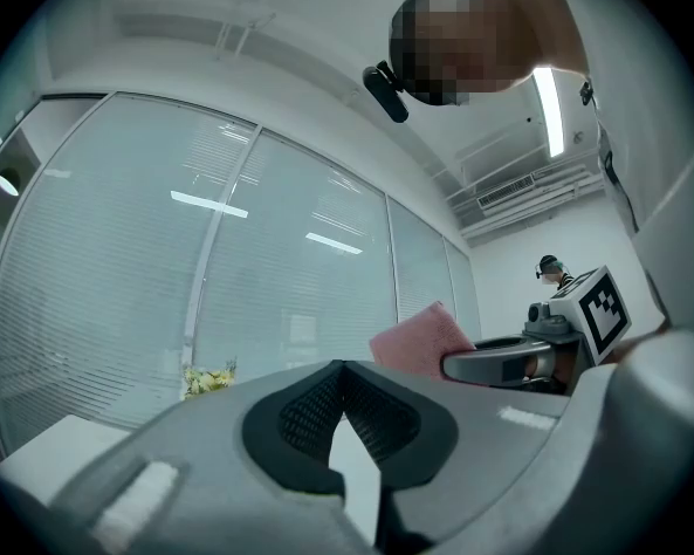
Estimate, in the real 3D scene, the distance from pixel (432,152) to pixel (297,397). About 280.2 cm apart.
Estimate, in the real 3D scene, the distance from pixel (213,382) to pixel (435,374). About 47.7 cm apart.
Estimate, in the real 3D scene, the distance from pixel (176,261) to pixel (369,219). About 110.7 cm apart.
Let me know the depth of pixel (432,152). Close to 194.9 cm.
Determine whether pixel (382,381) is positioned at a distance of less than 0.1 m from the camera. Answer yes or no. yes
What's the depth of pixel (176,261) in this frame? It's about 47.6 cm away.
